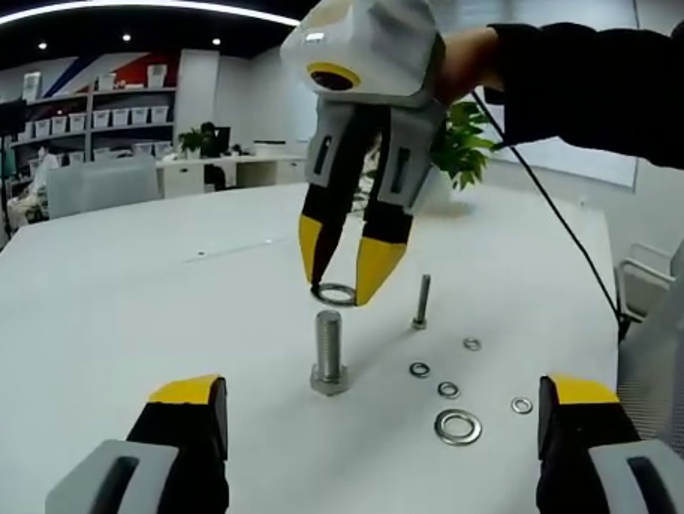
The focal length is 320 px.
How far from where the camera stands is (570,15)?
62.51 inches

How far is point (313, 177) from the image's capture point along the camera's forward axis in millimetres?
207

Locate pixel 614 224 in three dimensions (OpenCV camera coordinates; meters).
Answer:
(2.112, -0.236, 1.789)

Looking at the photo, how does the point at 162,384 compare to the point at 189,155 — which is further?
the point at 189,155

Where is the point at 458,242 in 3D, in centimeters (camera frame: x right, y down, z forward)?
(24.8, -3.1, 64.1)

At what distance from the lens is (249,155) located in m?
3.785

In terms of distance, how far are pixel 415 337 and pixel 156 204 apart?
901 millimetres

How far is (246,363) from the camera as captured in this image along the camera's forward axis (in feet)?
0.860

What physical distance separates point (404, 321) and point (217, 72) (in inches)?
249.39

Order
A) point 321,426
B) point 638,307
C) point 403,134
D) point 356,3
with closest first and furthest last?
point 356,3 → point 403,134 → point 321,426 → point 638,307

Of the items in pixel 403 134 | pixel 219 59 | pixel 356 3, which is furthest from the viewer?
pixel 219 59

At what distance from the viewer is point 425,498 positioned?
0.144 m

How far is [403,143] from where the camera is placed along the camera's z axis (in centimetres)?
17.0

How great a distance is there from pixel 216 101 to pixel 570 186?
18.963 ft

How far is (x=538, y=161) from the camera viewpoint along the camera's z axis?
2.210 meters

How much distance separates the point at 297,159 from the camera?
349.7 centimetres

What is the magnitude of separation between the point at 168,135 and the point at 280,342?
5.745m

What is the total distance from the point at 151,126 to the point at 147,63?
117.8cm

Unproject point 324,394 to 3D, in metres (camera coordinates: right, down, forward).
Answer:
(-0.016, 0.108, 0.232)

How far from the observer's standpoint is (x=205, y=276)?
0.422 metres

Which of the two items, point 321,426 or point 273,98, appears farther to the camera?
point 273,98

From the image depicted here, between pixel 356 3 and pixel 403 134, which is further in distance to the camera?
pixel 403 134
